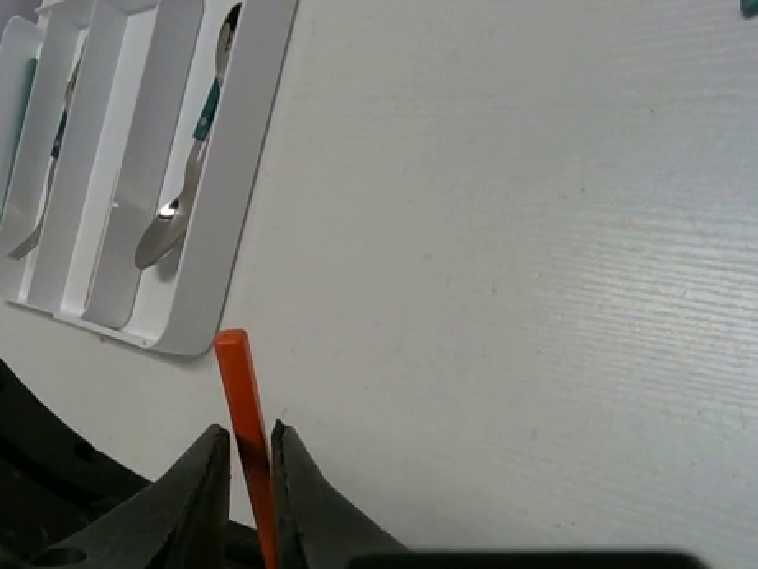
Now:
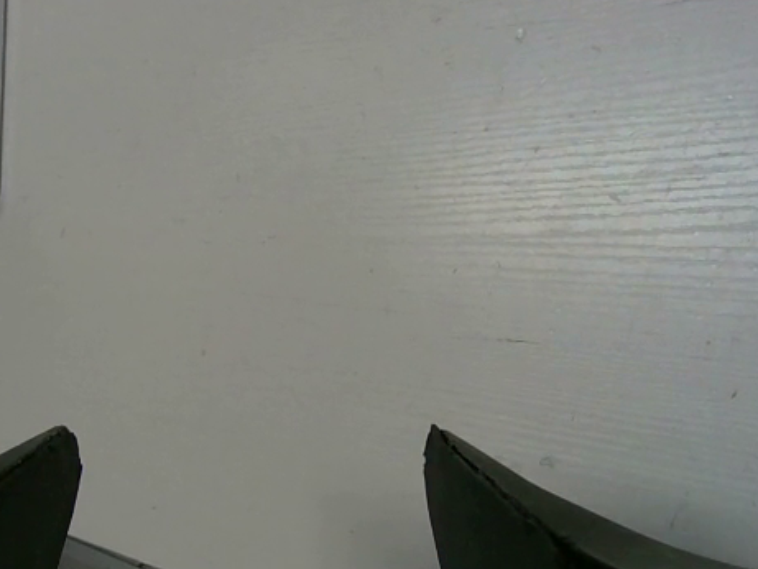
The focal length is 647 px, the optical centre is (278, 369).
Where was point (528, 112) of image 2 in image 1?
out of view
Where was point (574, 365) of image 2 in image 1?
out of view
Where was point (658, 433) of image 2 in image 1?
out of view
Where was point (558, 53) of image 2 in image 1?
out of view
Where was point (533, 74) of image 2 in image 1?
out of view
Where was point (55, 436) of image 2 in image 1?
on the gripper
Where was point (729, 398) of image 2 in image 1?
out of view
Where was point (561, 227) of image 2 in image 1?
out of view
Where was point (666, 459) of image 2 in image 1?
out of view
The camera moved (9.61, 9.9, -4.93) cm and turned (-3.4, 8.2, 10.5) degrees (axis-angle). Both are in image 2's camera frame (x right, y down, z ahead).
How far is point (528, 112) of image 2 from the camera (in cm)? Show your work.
Same point in image 1: out of view, so can't triangulate
Depth by eye ≈ 26.8 cm
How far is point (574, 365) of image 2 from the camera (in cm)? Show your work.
Same point in image 1: out of view, so can't triangulate
Depth by eye ≈ 26.2 cm
